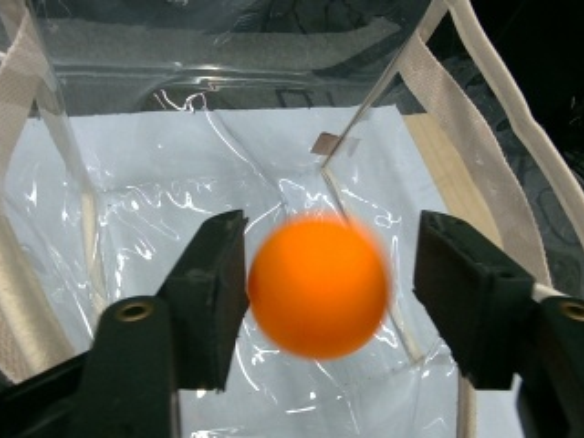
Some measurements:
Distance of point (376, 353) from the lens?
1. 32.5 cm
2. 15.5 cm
1
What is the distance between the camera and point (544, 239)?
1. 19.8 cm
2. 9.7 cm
1
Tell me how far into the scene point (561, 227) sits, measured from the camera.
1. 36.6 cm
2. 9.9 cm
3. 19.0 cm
3
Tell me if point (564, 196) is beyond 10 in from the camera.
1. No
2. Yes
1
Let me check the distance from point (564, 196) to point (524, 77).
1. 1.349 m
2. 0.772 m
1
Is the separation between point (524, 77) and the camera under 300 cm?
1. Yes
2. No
1
